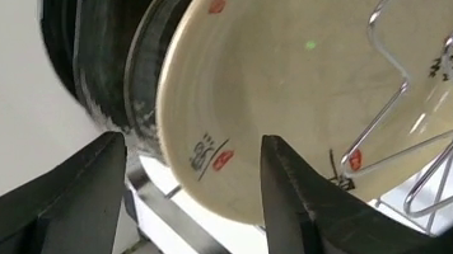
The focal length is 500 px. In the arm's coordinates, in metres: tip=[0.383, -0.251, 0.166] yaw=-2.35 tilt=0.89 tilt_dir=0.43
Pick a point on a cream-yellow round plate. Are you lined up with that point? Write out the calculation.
Cream-yellow round plate: at (272, 57)
Spot straight below the gripper: (326, 69)
Error right in the image ≈ -0.010 m
Error up in the image ≈ 0.009 m
Image right, in the arm's axes = (cos(yaw), sin(yaw)) = (cos(-2.35), sin(-2.35)) = (-0.703, -0.711)
Image up, in the arm's axes = (-sin(yaw), cos(yaw)) = (0.711, -0.703)
Move = error right × image right + error up × image up = -0.010 × (-0.703, -0.711) + 0.009 × (0.711, -0.703) = (0.013, 0.001) m
Goal = tip + move = (0.383, -0.251) + (0.013, 0.001) = (0.396, -0.250) m
Distance to move = √(0.013² + 0.001²) = 0.013 m
Lined up (within 0.02 m)? 0.013 < 0.02, so yes
